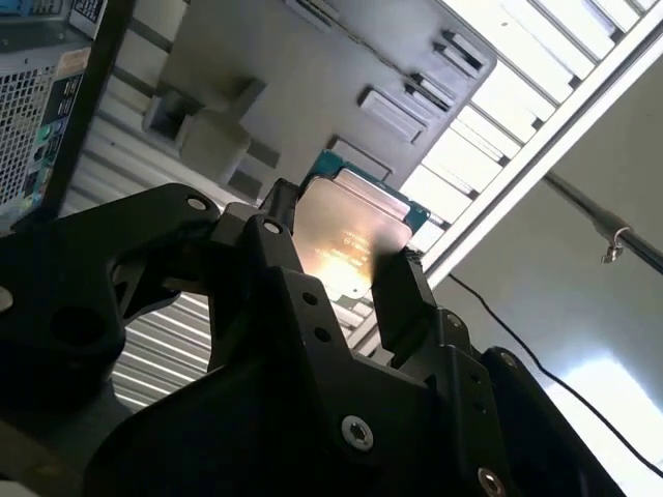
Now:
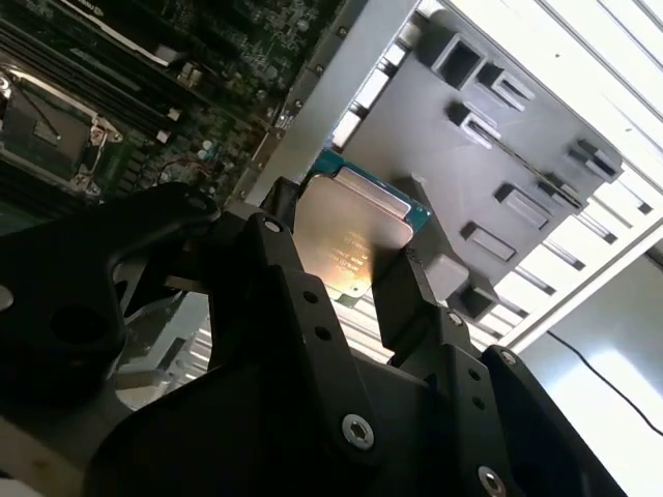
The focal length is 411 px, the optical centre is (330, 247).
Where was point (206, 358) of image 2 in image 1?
hidden
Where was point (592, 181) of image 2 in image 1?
[463, 82]
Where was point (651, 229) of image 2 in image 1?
[546, 147]
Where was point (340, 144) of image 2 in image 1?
[171, 39]
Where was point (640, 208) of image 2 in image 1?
[533, 124]
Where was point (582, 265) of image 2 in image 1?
[477, 194]
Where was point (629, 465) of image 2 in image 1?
hidden
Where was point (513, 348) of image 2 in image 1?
hidden
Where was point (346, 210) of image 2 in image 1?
moved
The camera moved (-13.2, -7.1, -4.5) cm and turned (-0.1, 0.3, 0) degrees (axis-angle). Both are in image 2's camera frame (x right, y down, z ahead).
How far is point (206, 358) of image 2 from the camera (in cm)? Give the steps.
In image 1: hidden, so can't triangulate
Depth by eye ≈ 48.9 cm
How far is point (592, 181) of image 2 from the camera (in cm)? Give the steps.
In image 1: (463, 82)
Lens distortion: small
Without the rotation = (463, 82) rotated by (0.1, -0.3, 0) degrees = (461, 81)
Parallax in x = 461 - 592 = -131 px
Pixels from centre = 461 - 330 = 131 px
Depth = (focal length * move right - pixels from centre * move ahead) / parallax = (411 * (-13.2) - 131 * (-4.5)) / (-131) = (-5425.2 - (-589.5)) / (-131) = -4835.7 / (-131) = 36.9 cm
